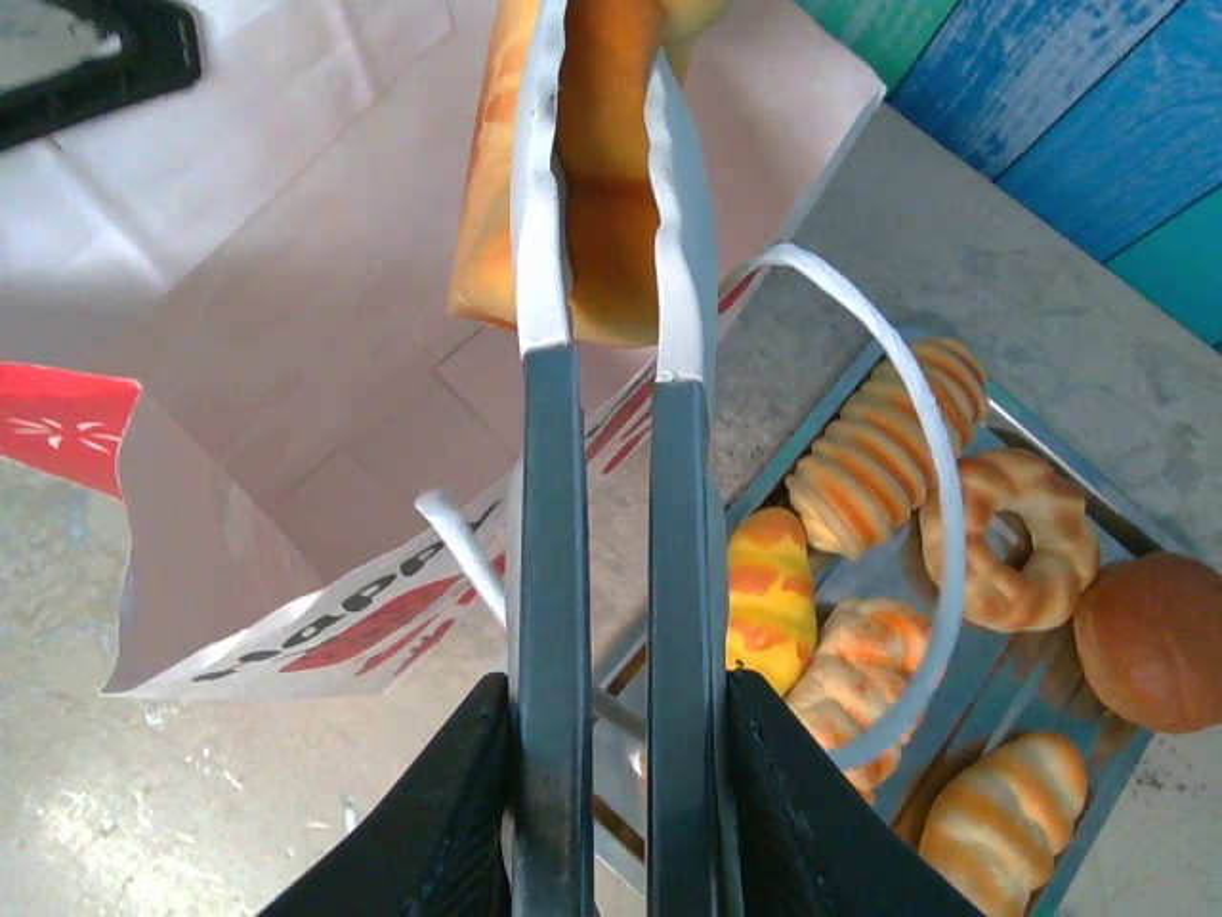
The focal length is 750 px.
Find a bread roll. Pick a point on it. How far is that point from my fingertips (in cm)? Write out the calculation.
Where the fingertips would meet: pixel (622, 709), depth: about 9.6 cm
Bread roll: pixel (1148, 621), depth: about 38.6 cm
Forward = object depth - fingertip depth = 38.6 - 9.6 = 29.0 cm
Right of the fingertips: about 27.9 cm
Down from the fingertips: about 5.5 cm
Distance = sqrt(forward^2 + right^2 + down^2) = sqrt(29.0^2 + 27.9^2 + 5.5^2) = 40.6 cm
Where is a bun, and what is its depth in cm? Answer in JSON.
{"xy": [613, 37], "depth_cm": 11.8}
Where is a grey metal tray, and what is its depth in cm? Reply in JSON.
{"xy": [1007, 686], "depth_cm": 41.8}
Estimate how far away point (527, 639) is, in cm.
8.0
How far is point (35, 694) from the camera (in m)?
0.350
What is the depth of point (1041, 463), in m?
0.430
